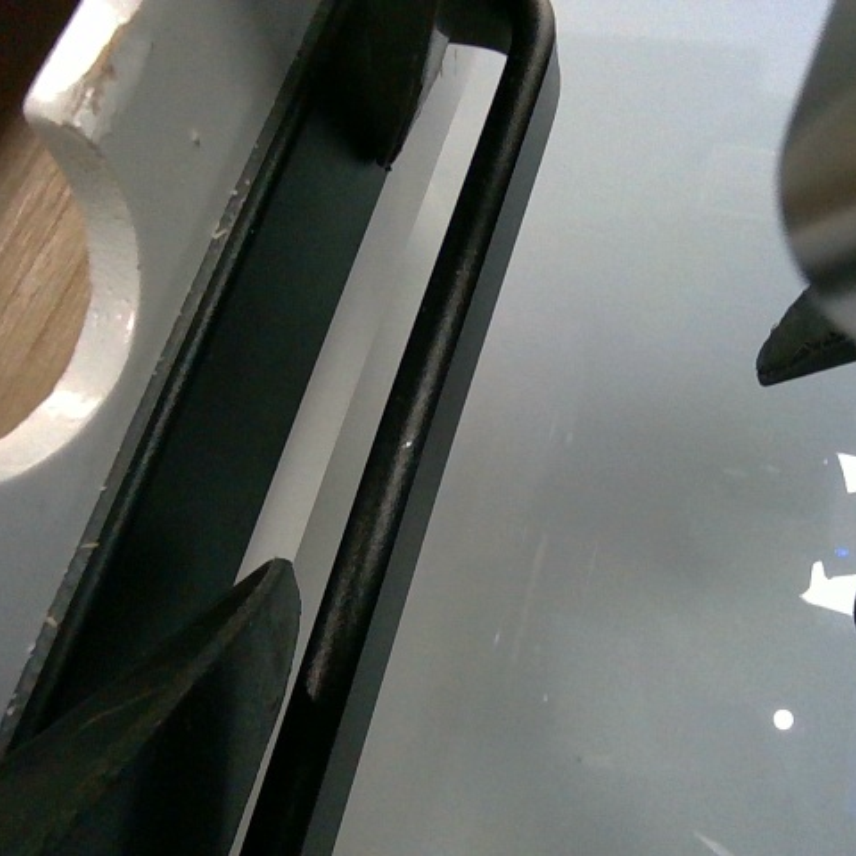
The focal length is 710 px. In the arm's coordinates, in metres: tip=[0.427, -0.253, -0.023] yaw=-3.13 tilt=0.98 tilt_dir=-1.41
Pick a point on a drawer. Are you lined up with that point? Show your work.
Drawer: at (170, 234)
Spot straight below the gripper: (625, 694)
Offset right in the image ≈ -0.044 m
Offset up in the image ≈ 0.037 m
Image right, in the arm's axes = (cos(yaw), sin(yaw)) = (cos(-3.13), sin(-3.13)) = (-1.000, -0.012)
Image up, in the arm's axes = (-sin(yaw), cos(yaw)) = (0.012, -1.000)
Move = offset right × image right + offset up × image up = -0.044 × (-1.000, -0.012) + 0.037 × (0.012, -1.000) = (0.044, -0.036) m
Goal = tip + move = (0.427, -0.253) + (0.044, -0.036) = (0.471, -0.289) m
Length of the move = √(0.044² + (-0.036)²) = 0.057 m
Lined up (within 0.02 m)? 0.057 ≥ 0.02, so no
